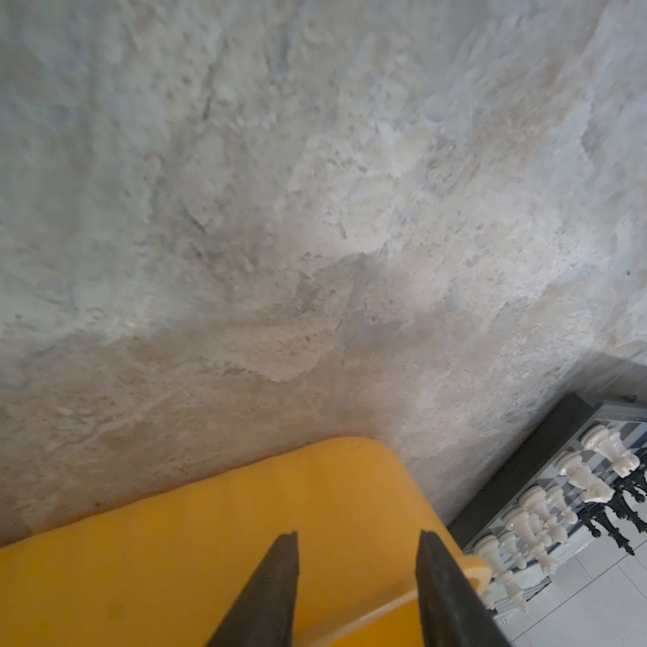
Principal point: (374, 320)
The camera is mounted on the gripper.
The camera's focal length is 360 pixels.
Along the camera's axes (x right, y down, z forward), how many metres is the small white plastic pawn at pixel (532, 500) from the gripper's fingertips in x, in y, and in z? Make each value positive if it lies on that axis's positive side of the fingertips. (0.122, 0.049, 0.154)
